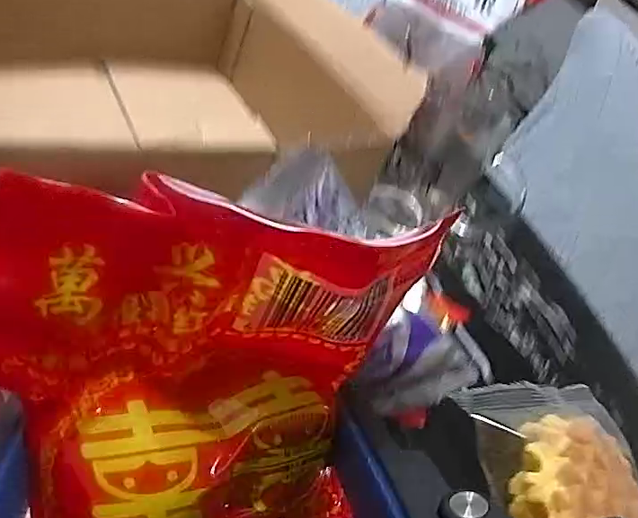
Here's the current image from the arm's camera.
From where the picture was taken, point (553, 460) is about 17.2 centimetres away.
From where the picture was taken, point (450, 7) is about 47.0 centimetres away.
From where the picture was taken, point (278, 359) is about 10.3 centimetres away.
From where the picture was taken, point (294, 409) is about 10.6 centimetres away.
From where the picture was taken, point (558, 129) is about 79.8 centimetres away.
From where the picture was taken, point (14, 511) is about 8.3 centimetres away.
